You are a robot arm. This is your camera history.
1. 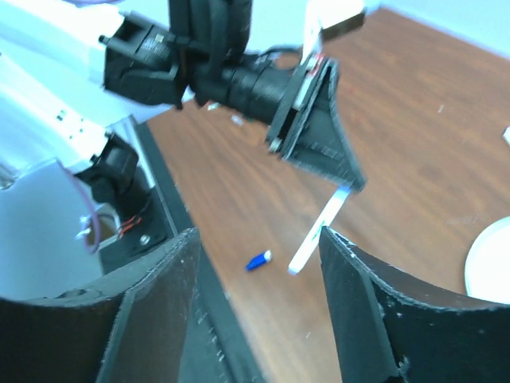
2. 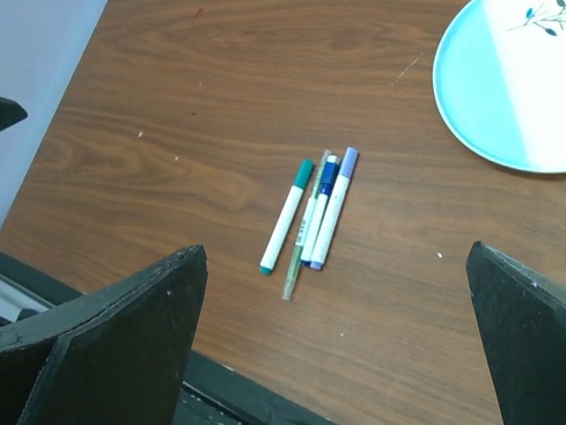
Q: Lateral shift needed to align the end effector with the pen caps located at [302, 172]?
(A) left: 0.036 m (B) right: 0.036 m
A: A
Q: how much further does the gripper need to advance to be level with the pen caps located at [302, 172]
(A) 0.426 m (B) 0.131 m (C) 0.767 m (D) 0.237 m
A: D
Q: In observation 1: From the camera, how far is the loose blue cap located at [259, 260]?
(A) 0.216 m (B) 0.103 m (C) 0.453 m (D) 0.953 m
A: C
